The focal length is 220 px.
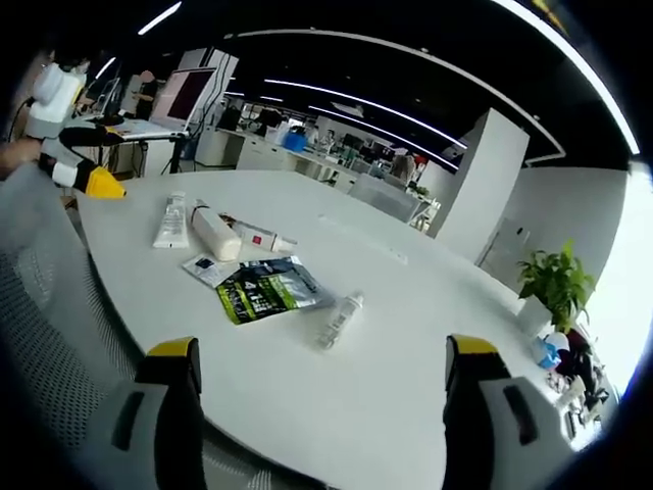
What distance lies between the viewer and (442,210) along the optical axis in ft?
8.36

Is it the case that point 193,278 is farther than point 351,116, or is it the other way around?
point 351,116

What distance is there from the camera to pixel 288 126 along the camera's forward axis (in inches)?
109.40

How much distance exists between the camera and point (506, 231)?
7.299 feet

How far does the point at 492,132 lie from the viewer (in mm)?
1733

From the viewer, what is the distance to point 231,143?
332.9cm

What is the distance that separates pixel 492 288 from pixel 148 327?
1.16 m

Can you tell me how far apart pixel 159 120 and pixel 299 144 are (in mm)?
2439

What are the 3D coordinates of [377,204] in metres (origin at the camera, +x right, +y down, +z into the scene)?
(0.325, -0.246, 1.277)

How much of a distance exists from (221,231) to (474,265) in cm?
122.6

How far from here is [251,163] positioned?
2827mm

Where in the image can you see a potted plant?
(556,281)

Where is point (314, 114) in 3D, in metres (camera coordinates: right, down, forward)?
(-0.240, -3.415, 4.921)

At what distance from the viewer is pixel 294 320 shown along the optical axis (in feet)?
0.85

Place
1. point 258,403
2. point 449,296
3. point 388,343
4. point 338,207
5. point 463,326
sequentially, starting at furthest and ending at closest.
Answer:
1. point 338,207
2. point 449,296
3. point 463,326
4. point 388,343
5. point 258,403

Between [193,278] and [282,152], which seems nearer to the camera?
[193,278]

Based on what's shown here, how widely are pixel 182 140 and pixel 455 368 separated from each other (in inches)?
31.06

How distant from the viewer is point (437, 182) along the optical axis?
14.736 ft

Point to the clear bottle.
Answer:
(340, 319)
